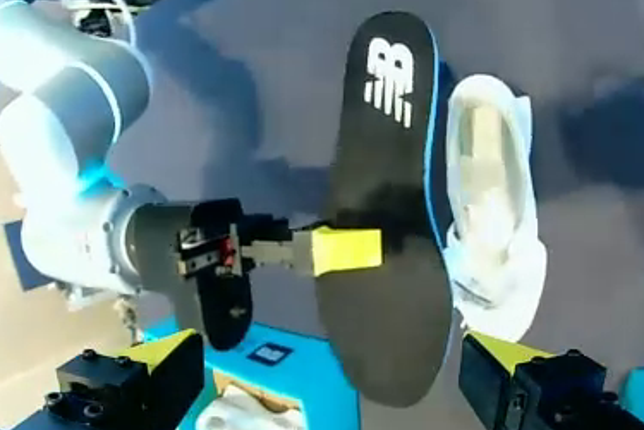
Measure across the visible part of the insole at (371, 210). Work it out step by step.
True span ≈ 6.7 cm
Opposite edges: (323, 213), (431, 207)
Span in the image = sqrt((431 - 323)^2 + (213 - 207)^2) = 108 px
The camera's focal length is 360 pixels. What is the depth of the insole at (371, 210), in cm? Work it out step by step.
Depth = focal length * true span / span in the image = 360 * 6.7 / 108 = 22.3 cm
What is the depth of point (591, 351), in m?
0.341
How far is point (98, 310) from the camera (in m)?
2.055
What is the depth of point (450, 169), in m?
0.318
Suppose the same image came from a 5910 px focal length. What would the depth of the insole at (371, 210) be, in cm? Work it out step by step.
Depth = focal length * true span / span in the image = 5910 * 6.7 / 108 = 366.6 cm
